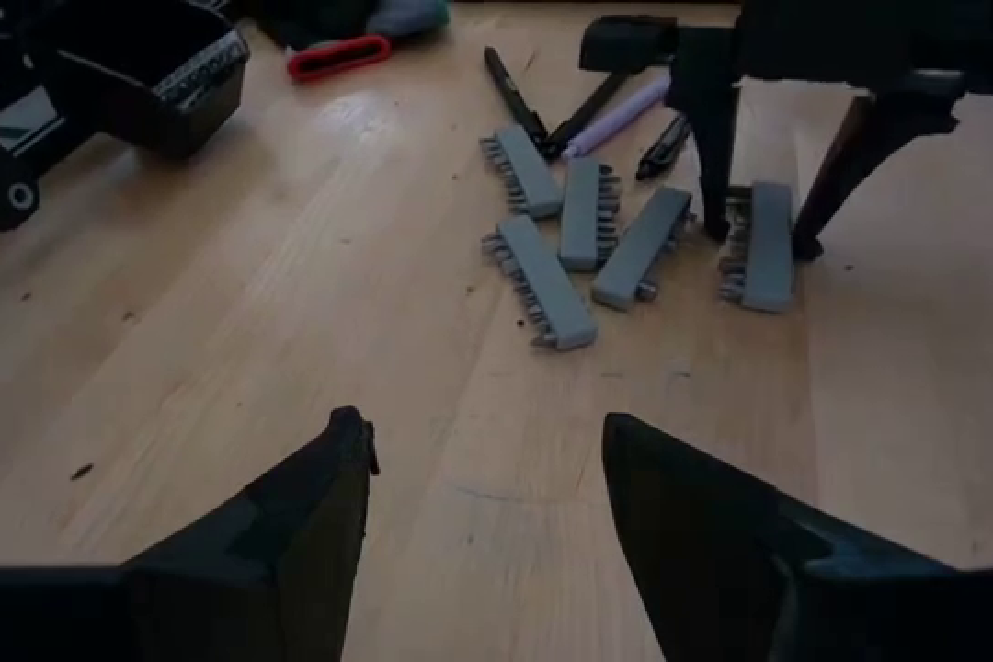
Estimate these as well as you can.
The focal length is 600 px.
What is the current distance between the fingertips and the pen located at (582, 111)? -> 31.4 cm.
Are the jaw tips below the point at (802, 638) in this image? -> No.
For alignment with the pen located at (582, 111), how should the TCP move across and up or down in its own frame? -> 8.3 cm right; 6.1 cm up.
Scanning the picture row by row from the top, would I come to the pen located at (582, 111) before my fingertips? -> Yes.
